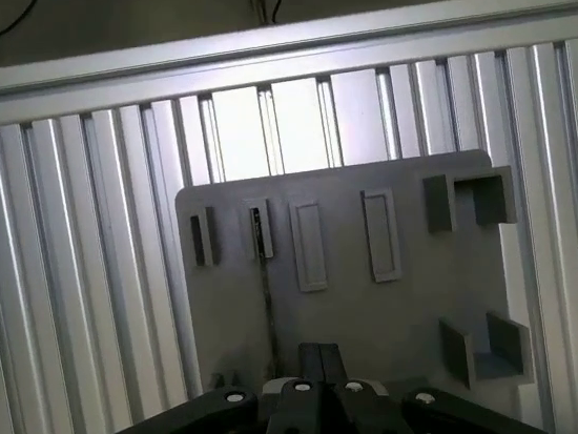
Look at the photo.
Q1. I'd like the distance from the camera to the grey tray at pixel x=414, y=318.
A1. 26.7 cm.

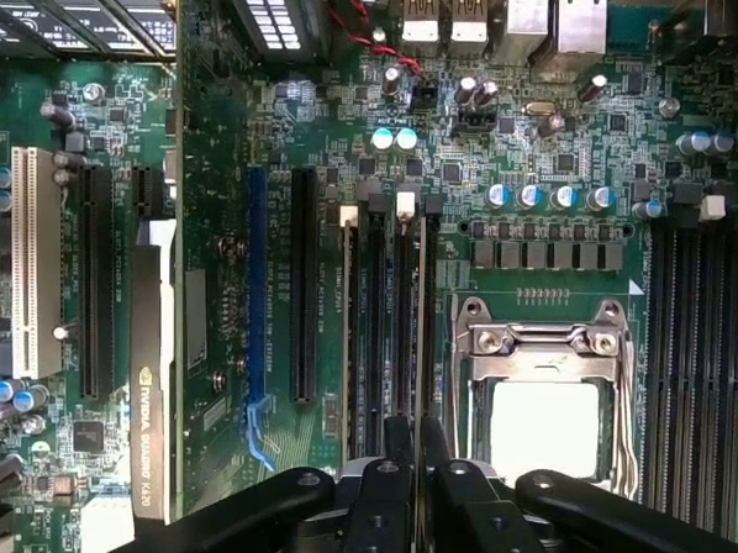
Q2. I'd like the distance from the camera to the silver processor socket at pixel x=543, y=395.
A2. 18.9 cm.

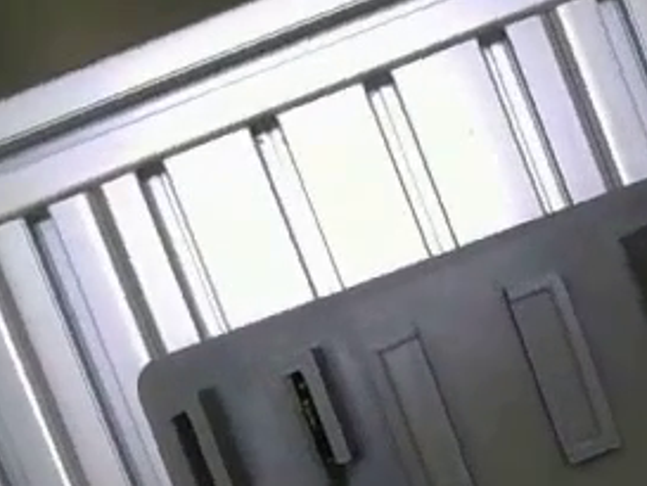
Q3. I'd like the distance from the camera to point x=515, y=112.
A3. 30.8 cm.

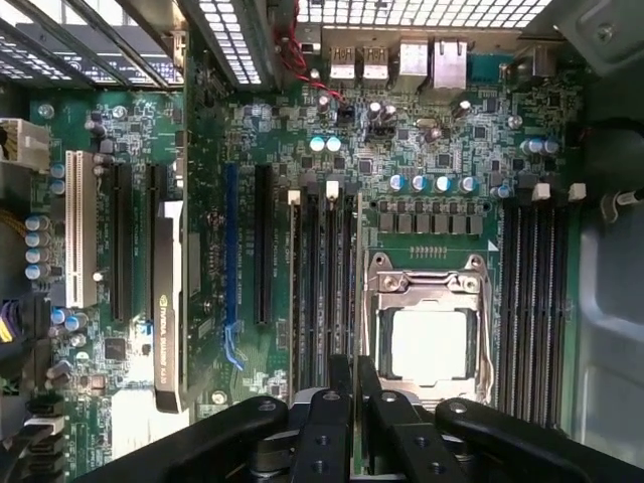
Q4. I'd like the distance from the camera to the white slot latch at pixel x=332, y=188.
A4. 21.1 cm.

